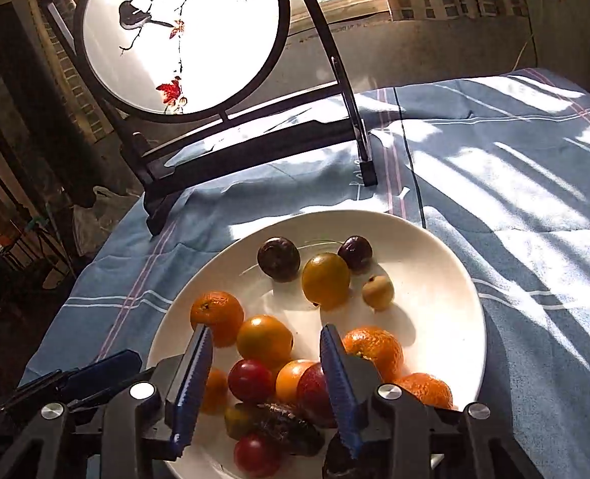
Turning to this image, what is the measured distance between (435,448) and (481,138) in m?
0.40

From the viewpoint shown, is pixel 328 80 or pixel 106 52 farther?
pixel 328 80

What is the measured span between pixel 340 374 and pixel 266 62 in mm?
380

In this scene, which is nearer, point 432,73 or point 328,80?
point 432,73

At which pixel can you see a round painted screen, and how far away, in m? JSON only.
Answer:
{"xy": [183, 21], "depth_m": 0.311}

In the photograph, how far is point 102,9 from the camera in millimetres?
276

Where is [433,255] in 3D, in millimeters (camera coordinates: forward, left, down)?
(216, -104, 11)

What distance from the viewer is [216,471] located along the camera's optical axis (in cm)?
16.2

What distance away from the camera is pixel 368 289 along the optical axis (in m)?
0.22

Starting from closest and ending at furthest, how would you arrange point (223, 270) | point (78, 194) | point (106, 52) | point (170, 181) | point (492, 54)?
1. point (223, 270)
2. point (106, 52)
3. point (170, 181)
4. point (492, 54)
5. point (78, 194)

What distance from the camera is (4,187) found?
1385 millimetres

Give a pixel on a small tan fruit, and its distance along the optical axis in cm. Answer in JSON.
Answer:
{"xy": [378, 293], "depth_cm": 21.5}

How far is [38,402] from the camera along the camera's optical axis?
120 mm

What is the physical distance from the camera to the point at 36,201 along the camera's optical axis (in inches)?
55.30

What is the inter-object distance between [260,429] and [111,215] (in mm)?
1244

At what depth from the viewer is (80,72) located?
0.34 m

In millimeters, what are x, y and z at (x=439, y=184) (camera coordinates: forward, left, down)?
(315, -160, -61)

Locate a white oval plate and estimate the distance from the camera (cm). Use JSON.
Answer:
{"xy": [441, 264], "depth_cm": 20.7}

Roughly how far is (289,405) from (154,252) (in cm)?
33.7

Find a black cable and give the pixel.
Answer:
(415, 183)

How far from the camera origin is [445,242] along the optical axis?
0.830 ft
